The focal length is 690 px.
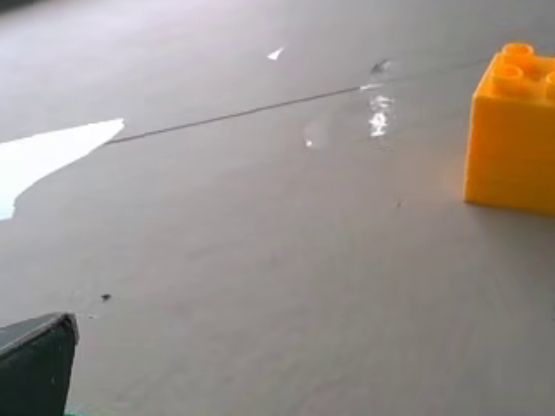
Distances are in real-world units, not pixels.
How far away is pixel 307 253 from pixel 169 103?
12.7 cm

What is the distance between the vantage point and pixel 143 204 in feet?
0.788

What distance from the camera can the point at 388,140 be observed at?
260mm

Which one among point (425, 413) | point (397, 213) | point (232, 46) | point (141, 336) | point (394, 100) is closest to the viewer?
point (425, 413)

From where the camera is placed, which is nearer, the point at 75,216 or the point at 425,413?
the point at 425,413

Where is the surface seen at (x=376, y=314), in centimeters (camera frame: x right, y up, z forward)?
(2.6, -2.8, 18.1)

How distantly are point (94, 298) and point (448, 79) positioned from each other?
17.8 centimetres

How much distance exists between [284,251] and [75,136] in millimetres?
125

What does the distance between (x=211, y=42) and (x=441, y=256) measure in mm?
206

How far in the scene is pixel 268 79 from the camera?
315 millimetres

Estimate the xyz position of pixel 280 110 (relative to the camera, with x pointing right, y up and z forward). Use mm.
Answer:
(1, 39, 289)

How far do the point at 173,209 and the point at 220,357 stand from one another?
0.076 m

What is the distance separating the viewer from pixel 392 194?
0.230 metres

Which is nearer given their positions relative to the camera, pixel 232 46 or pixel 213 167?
pixel 213 167

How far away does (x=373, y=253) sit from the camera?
20.4cm

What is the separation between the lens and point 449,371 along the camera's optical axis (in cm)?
16.1

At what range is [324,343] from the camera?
0.173m

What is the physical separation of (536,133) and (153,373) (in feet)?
0.427

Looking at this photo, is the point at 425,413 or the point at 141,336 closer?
the point at 425,413

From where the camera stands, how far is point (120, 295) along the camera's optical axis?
199 mm

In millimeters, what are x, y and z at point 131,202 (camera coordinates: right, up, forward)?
(-51, 1, 242)

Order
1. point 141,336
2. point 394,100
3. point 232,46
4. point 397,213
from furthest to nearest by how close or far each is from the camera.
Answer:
point 232,46
point 394,100
point 397,213
point 141,336

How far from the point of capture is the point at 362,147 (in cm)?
25.8
